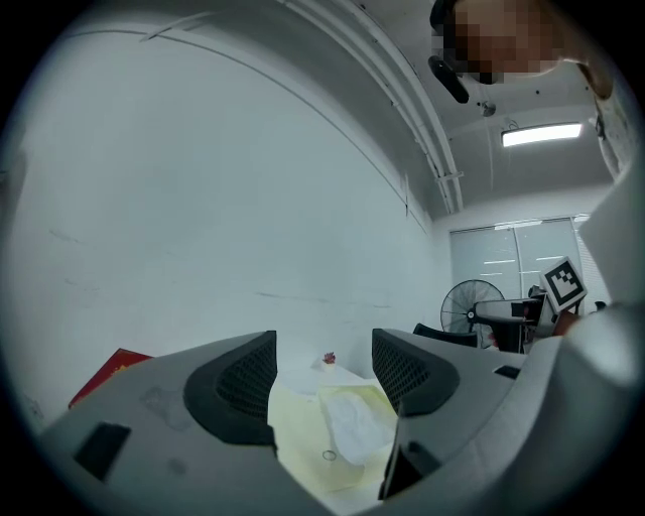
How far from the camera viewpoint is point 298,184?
0.628m

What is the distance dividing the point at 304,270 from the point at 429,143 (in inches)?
71.92

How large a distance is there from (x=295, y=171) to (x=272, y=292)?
523 millimetres

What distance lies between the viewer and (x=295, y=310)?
57.3 centimetres

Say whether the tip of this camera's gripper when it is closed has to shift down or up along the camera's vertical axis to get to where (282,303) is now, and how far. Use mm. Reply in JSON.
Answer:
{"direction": "down", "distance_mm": 120}

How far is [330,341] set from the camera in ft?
2.192

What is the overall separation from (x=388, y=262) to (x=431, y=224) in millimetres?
2011

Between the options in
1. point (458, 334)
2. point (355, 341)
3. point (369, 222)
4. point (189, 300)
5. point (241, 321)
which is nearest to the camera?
point (189, 300)

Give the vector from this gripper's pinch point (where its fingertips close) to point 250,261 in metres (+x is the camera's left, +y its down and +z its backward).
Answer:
(0.255, -0.039, -0.370)

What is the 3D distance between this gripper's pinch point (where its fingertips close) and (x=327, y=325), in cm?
61.4

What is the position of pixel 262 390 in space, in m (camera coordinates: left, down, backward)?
(0.035, 0.076, -0.066)

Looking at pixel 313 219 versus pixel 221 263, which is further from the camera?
pixel 313 219

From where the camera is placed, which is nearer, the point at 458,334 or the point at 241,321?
the point at 241,321

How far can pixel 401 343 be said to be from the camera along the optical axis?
0.216 feet

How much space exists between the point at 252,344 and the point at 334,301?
0.665m

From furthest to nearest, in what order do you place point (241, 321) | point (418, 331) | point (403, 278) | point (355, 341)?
point (403, 278), point (355, 341), point (418, 331), point (241, 321)

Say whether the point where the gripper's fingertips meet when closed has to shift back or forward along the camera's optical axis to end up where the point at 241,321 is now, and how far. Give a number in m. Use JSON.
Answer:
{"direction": "forward", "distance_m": 0.329}

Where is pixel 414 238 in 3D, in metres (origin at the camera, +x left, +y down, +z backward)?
(-1.023, -0.215, -1.570)

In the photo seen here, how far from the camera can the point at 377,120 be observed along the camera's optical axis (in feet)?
4.553

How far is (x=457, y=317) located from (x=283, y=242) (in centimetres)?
189.0

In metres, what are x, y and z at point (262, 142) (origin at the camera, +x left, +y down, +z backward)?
(0.257, -0.479, -0.520)

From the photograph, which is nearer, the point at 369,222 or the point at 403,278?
the point at 369,222

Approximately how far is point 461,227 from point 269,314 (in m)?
3.015

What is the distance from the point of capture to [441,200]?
235.2 cm

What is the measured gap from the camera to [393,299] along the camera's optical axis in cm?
110.5

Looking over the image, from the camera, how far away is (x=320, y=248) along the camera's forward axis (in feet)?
2.234

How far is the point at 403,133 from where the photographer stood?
1.890 metres
